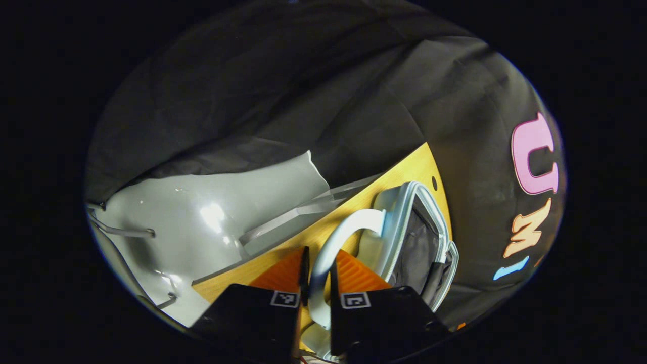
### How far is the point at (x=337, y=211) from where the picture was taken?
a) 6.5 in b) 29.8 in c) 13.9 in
a

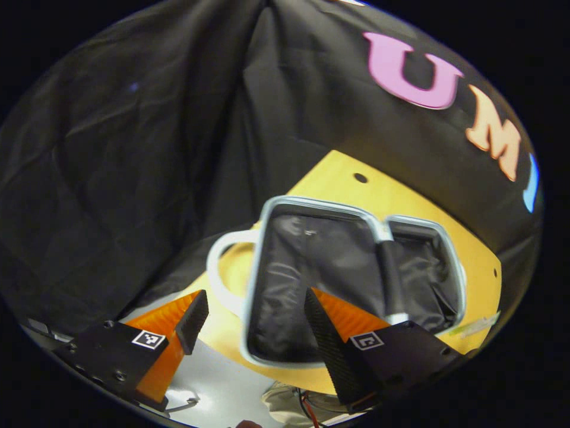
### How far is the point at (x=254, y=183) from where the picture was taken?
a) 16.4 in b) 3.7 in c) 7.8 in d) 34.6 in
d

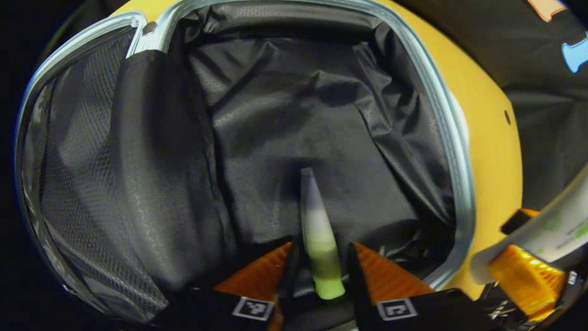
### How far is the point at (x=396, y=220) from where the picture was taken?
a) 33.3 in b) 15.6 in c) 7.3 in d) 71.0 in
c

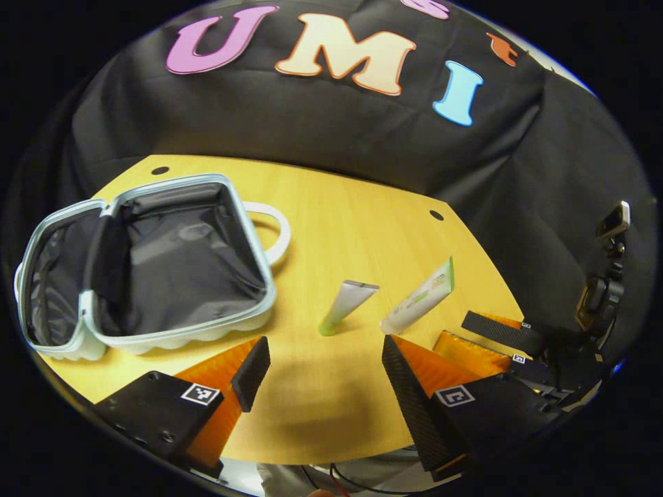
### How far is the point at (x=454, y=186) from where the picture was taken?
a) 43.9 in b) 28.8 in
b

